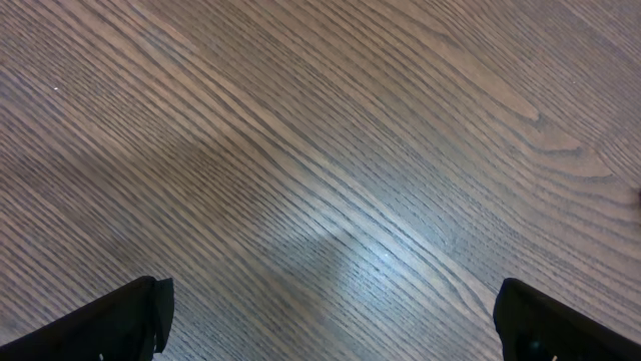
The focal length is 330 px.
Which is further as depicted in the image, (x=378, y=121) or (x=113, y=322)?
(x=378, y=121)

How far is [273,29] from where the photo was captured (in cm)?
20.0

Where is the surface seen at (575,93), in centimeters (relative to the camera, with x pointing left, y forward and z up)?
(-18.4, 23.3, 6.3)

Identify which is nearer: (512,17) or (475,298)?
(475,298)

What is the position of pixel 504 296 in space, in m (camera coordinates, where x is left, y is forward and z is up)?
(-0.051, 0.090, -0.032)

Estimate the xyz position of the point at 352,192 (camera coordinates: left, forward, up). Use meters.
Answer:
(-0.018, 0.192, -0.006)

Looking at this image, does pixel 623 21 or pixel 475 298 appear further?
pixel 623 21

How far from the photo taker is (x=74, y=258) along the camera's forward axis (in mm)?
162

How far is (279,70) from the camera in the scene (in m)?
0.196

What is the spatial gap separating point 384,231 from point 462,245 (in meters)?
0.051

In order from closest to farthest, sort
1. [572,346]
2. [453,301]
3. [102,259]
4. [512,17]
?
1. [572,346]
2. [102,259]
3. [453,301]
4. [512,17]

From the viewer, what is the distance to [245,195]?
18.1cm

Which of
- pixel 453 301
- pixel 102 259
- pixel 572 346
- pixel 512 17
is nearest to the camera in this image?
pixel 572 346

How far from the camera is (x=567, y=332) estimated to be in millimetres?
66

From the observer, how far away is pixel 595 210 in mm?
220

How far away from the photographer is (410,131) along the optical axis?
20.5 cm

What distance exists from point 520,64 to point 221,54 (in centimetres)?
20.3

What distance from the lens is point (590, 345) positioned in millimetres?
60

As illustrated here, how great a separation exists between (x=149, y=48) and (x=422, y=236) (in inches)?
7.60

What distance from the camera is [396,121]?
0.204 m

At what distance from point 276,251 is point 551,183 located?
0.614 feet

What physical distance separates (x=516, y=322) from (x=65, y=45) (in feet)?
0.790

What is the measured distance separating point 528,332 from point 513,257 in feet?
0.473
